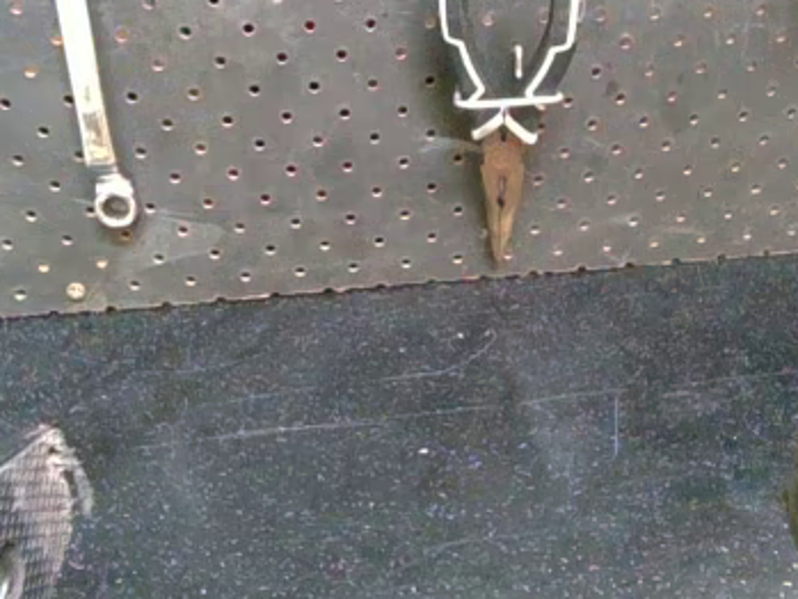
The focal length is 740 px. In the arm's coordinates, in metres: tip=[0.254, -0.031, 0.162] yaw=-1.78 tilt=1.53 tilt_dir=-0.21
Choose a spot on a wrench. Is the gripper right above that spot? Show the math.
Wrench: pixel (113, 213)
Going straight down, the gripper lands: below the image
Gap right in the image ≈ -0.149 m
Gap up in the image ≈ 0.218 m
Image right, in the arm's axes = (cos(yaw), sin(yaw)) = (cos(-1.78), sin(-1.78)) = (-0.208, -0.978)
Image up, in the arm's axes = (-sin(yaw), cos(yaw)) = (0.978, -0.208)
Move = gap right * image right + gap up * image up = -0.149 * (-0.208, -0.978) + 0.218 * (0.978, -0.208) = (0.244, 0.100) m
Target = tip + move = (0.254, -0.031) + (0.244, 0.100) = (0.498, 0.069) m
Distance to move = sqrt(0.244^2 + 0.100^2) = 0.264 m
Lined up (within 0.02 m)? 0.264 >= 0.02, so no
